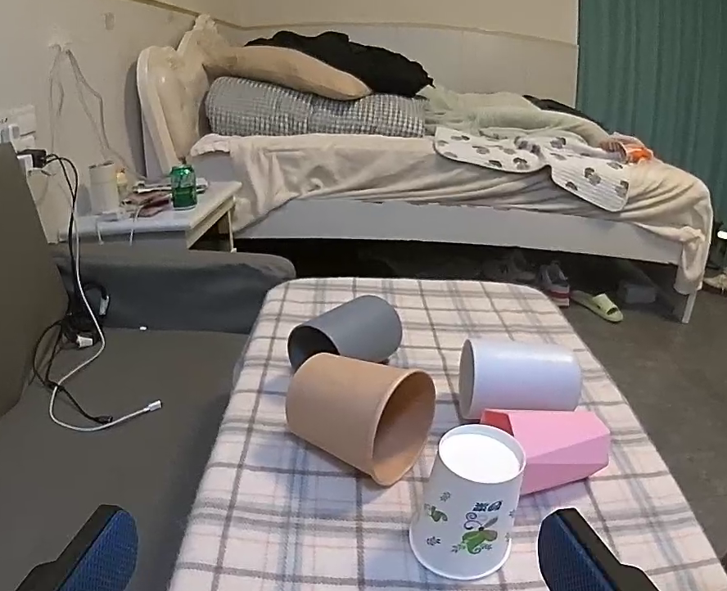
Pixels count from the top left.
What's the range from the camera to the surface at [388, 175] in centimetres?
167cm
Given 190cm, is the surface at [60, 351] nearer the camera than that? Answer yes or no.
yes
Estimate how far the surface at [165, 197] lies from the surface at [388, 175] in the physical scene. In centimetres, please.
73cm
As seen in the photo, which lies farther from the camera: the surface at [532, 78] or the surface at [327, 135]?
the surface at [532, 78]
Now determine: the surface at [142, 128] or the surface at [500, 25], which is farther from the camera?
the surface at [500, 25]
